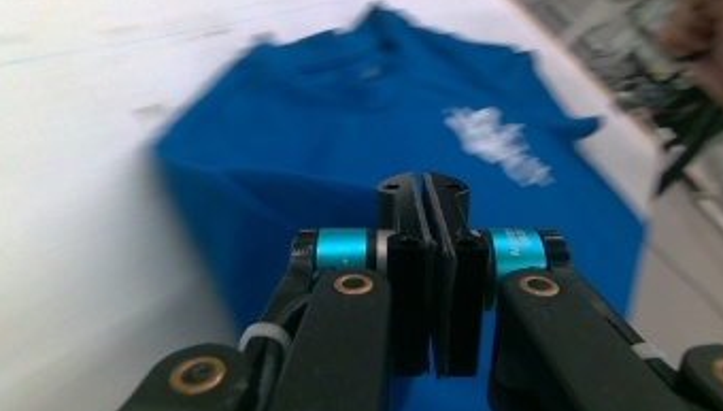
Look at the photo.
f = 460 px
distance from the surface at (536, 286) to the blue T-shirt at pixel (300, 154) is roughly 0.175 m
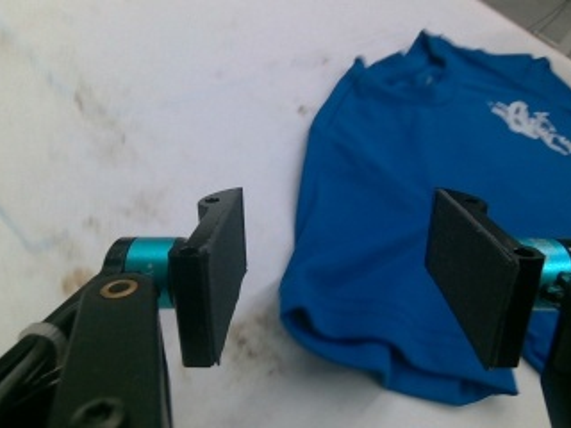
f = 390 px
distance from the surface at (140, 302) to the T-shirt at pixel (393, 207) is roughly 0.174 m
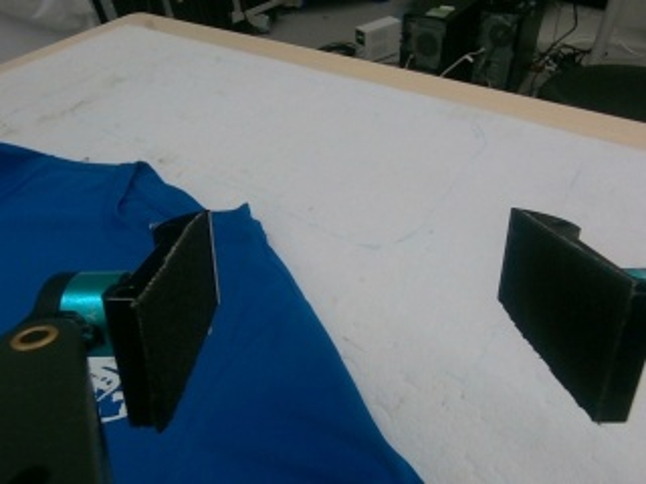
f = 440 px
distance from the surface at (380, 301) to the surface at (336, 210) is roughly 0.086 m
